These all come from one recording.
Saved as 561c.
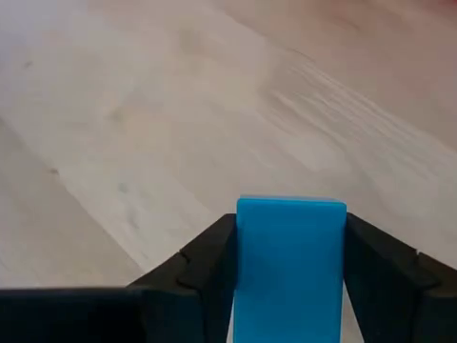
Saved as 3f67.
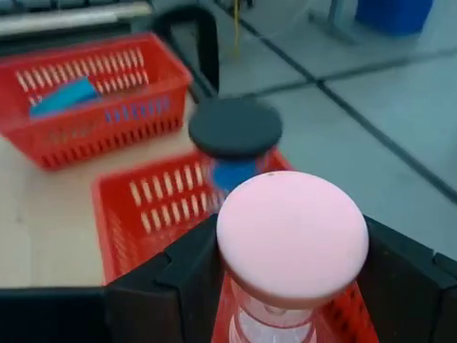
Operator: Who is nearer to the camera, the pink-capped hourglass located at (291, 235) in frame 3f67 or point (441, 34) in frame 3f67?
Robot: the pink-capped hourglass located at (291, 235) in frame 3f67
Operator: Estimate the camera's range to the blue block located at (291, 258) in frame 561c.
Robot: approx. 0.093 m
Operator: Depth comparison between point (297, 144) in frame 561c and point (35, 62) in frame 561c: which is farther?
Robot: point (35, 62) in frame 561c
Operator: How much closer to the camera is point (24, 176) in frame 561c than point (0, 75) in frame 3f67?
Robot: 0.087 m
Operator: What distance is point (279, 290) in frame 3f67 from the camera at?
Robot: approx. 0.074 m
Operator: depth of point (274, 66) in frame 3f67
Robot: approx. 2.165 m
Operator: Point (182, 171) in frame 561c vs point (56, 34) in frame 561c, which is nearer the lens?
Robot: point (182, 171) in frame 561c
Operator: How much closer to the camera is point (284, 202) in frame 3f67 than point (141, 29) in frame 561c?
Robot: 0.111 m
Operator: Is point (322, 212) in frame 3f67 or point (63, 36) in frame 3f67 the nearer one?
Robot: point (322, 212) in frame 3f67
